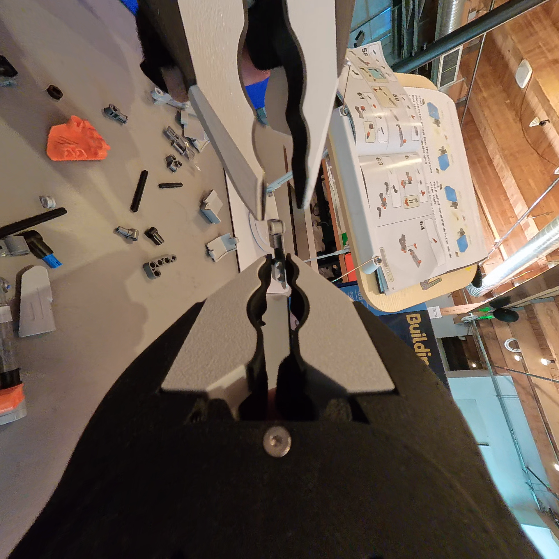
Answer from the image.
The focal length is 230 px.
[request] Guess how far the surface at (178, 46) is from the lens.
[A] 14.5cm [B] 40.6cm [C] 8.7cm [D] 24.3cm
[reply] C
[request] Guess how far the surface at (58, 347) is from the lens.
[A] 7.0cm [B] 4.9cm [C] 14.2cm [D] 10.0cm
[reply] C
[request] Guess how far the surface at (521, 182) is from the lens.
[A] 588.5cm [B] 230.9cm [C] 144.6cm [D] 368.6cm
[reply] D
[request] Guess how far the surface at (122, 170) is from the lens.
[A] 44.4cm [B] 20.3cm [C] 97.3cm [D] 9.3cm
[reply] B
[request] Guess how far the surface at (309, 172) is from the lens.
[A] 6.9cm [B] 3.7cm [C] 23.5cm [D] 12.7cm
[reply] D
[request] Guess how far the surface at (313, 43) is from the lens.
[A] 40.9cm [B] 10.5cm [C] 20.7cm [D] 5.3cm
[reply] B
